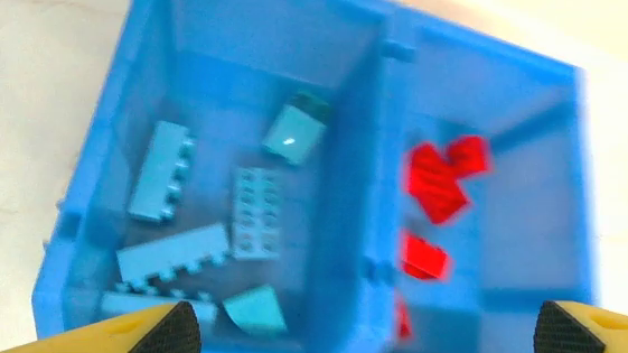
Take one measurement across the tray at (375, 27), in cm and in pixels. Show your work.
Actual size ≈ 30.6 cm
Edges: (91, 126), (596, 299)
Size in pixels = √((596 - 91)² + (299 - 126)²) = 534 px
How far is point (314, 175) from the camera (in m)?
0.345
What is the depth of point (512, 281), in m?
0.341
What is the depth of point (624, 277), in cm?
44.3
